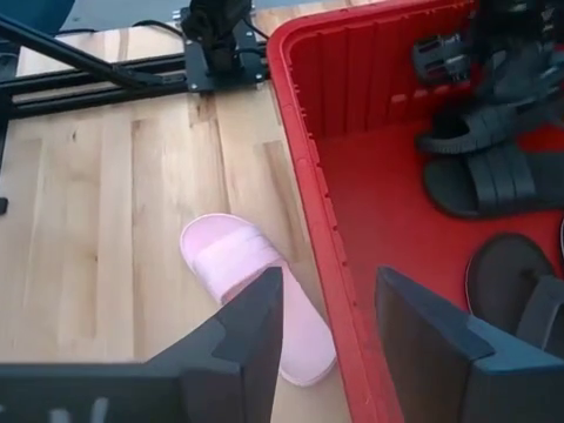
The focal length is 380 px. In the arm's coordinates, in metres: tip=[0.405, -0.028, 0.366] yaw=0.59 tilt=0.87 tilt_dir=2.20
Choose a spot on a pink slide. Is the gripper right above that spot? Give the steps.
Pink slide: pixel (228, 252)
Spot straight below the gripper: (322, 390)
Offset right in the image ≈ -0.109 m
Offset up in the image ≈ 0.145 m
Image right, in the arm's axes = (cos(yaw), sin(yaw)) = (cos(0.59), sin(0.59)) = (0.831, 0.556)
Image up, in the arm's axes = (-sin(yaw), cos(yaw)) = (-0.556, 0.831)
Move = offset right × image right + offset up × image up = -0.109 × (0.831, 0.556) + 0.145 × (-0.556, 0.831) = (-0.171, 0.060) m
Goal = tip + move = (0.405, -0.028) + (-0.171, 0.060) = (0.234, 0.032) m
Distance to move = √((-0.171)² + 0.060²) = 0.181 m
Lined up (within 0.02 m)? 0.181 ≥ 0.02, so no
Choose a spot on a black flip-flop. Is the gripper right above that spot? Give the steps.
Black flip-flop: pixel (501, 181)
Spot straight below the gripper: (322, 390)
Offset right in the image ≈ 0.226 m
Offset up in the image ≈ 0.230 m
Image right, in the arm's axes = (cos(yaw), sin(yaw)) = (cos(0.59), sin(0.59)) = (0.831, 0.556)
Image up, in the arm's axes = (-sin(yaw), cos(yaw)) = (-0.556, 0.831)
Move = offset right × image right + offset up × image up = 0.226 × (0.831, 0.556) + 0.230 × (-0.556, 0.831) = (0.060, 0.317) m
Goal = tip + move = (0.405, -0.028) + (0.060, 0.317) = (0.465, 0.289) m
Distance to move = √(0.060² + 0.317²) = 0.323 m
Lined up (within 0.02 m)? 0.323 ≥ 0.02, so no
